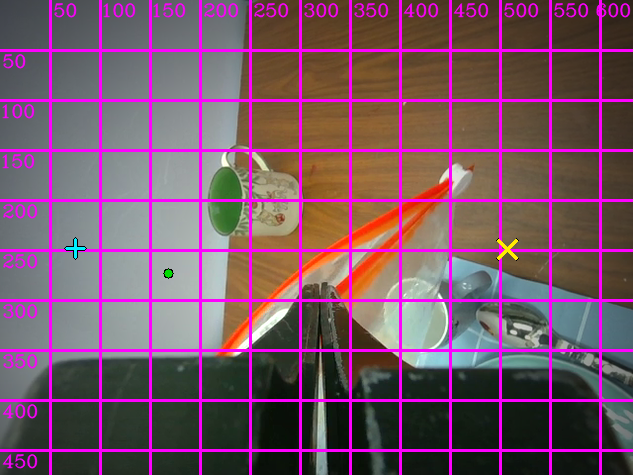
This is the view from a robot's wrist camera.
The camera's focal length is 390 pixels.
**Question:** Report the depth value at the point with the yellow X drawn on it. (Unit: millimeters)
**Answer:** 382

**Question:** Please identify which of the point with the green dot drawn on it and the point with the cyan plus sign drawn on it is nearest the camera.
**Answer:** point with the cyan plus sign drawn on it

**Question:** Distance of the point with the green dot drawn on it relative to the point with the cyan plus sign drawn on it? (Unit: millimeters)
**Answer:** 164

